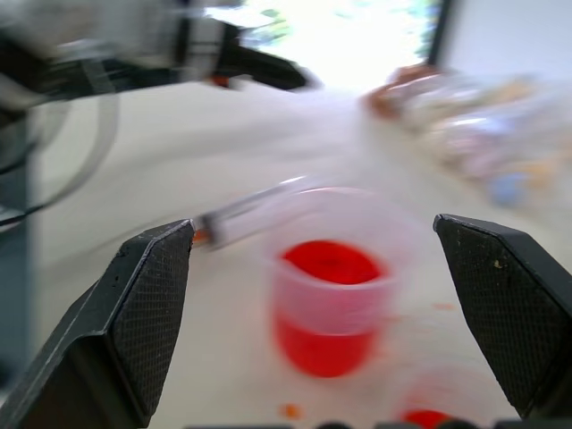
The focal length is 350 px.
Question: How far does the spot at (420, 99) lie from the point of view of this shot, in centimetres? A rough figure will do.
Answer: 53 cm

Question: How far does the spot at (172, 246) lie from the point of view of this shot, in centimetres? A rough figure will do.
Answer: 8 cm

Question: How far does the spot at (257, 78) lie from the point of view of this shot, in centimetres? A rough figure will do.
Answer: 32 cm

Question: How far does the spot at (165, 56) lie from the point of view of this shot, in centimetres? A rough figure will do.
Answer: 28 cm

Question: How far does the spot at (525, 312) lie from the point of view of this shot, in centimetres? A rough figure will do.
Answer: 7 cm

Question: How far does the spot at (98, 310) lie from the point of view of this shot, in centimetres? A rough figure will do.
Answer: 6 cm

